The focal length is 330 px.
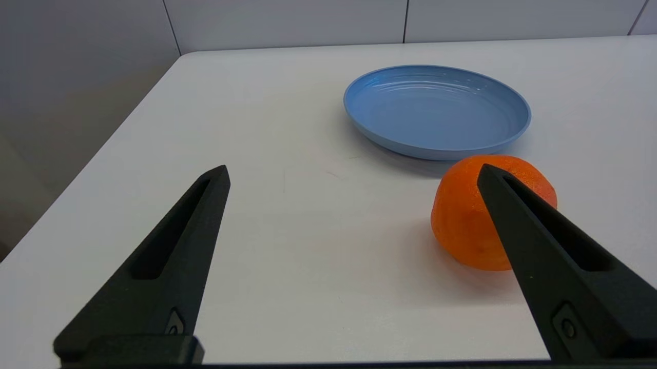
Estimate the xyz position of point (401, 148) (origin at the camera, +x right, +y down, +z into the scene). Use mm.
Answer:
(64, -39, 313)

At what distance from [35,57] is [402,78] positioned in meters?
0.654

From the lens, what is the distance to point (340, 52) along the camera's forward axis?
0.567 meters

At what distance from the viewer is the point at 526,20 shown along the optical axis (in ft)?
1.871

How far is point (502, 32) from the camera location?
0.583 meters

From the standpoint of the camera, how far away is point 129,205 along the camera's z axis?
295 millimetres

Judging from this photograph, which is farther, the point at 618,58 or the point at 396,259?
the point at 618,58

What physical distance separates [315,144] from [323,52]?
281 millimetres

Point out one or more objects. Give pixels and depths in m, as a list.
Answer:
- blue plate (516,131): 0.332 m

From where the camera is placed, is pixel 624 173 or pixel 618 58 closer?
pixel 624 173

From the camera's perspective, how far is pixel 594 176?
0.309 metres

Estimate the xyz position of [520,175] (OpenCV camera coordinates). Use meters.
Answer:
(0.113, -0.008, 0.198)

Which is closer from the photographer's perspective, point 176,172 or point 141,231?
point 141,231

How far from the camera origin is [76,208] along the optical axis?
0.295m

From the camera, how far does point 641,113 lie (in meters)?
0.390

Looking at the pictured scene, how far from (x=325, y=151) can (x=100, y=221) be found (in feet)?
0.704

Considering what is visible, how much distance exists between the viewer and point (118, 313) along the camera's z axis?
6.4 centimetres

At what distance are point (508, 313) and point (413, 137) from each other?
201mm
